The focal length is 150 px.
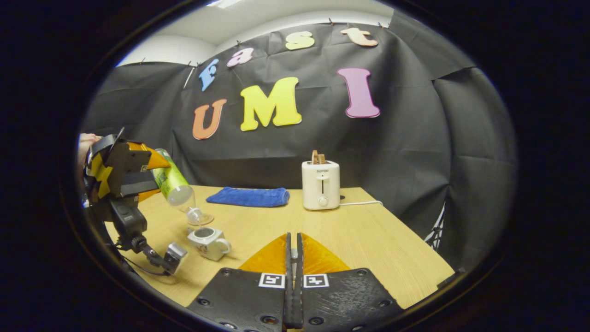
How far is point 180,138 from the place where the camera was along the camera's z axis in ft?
2.831

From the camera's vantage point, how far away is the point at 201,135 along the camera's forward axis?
83.9 cm

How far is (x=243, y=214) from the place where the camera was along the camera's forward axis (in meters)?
0.444

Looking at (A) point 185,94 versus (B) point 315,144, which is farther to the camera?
(A) point 185,94

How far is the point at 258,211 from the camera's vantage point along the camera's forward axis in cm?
47.7

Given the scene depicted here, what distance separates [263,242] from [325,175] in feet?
0.920

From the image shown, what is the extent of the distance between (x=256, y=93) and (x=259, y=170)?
50.4cm

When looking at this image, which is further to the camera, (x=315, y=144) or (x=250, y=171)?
(x=250, y=171)

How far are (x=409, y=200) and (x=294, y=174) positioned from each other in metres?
0.591

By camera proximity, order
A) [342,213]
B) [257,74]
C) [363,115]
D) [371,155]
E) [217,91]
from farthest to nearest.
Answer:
[217,91], [257,74], [371,155], [363,115], [342,213]

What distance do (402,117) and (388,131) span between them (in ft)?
0.370

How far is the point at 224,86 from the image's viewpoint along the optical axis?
2.575ft

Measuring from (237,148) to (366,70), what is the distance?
828mm

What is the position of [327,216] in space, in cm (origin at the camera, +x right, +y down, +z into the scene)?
(9.3, 16.0, 42.3)

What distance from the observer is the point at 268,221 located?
40.0cm

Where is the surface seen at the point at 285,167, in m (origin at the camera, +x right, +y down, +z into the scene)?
(-0.057, -0.013, 0.717)

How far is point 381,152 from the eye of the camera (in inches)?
22.83

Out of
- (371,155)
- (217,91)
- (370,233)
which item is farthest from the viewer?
(217,91)

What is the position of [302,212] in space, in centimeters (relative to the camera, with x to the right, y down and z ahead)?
(1.7, 15.8, 46.5)

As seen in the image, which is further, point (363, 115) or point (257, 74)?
point (257, 74)

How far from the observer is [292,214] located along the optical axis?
1.485ft

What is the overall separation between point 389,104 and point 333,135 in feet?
1.075

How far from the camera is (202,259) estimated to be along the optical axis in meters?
0.190
